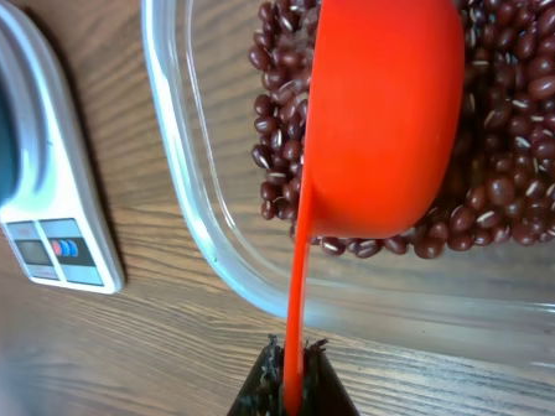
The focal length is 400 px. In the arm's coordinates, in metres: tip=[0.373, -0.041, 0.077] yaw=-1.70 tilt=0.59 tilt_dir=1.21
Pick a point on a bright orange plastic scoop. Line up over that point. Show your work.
Bright orange plastic scoop: at (387, 73)
Spot straight below the gripper: (420, 254)
Gap right in the picture: about 0.007 m (measured in the arm's xy plane; from this camera angle, the point appears left of the landing spot)
Gap up in the picture: about 0.067 m
Picture right, in the arm's axes = (cos(yaw), sin(yaw)) = (cos(-1.70), sin(-1.70)) = (-0.129, -0.992)
Picture up, in the arm's axes = (-sin(yaw), cos(yaw)) = (0.992, -0.129)
Move = gap right * picture right + gap up * picture up = 0.007 * (-0.129, -0.992) + 0.067 * (0.992, -0.129) = (0.066, -0.016) m
Target = tip + move = (0.373, -0.041) + (0.066, -0.016) = (0.439, -0.057) m
Length of the move = sqrt(0.066^2 + (-0.016)^2) = 0.068 m
Lined up before moving (within 0.02 m)? 0.068 >= 0.02, so no
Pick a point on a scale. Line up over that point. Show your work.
Scale: at (51, 218)
Spot straight below the gripper: (420, 254)
Gap right in the picture: about -0.272 m
Gap up in the picture: about -0.025 m (measured in the arm's xy plane; from this camera angle, the point appears above the landing spot)
Picture right, in the arm's axes = (cos(yaw), sin(yaw)) = (cos(-1.70), sin(-1.70)) = (-0.129, -0.992)
Picture up, in the arm's axes = (-sin(yaw), cos(yaw)) = (0.992, -0.129)
Move = gap right * picture right + gap up * picture up = -0.272 * (-0.129, -0.992) + (-0.025) * (0.992, -0.129) = (0.010, 0.273) m
Target = tip + move = (0.373, -0.041) + (0.010, 0.273) = (0.383, 0.232) m
Length of the move = sqrt(0.010^2 + 0.273^2) = 0.273 m
Lined up before moving (within 0.02 m)? 0.273 >= 0.02, so no
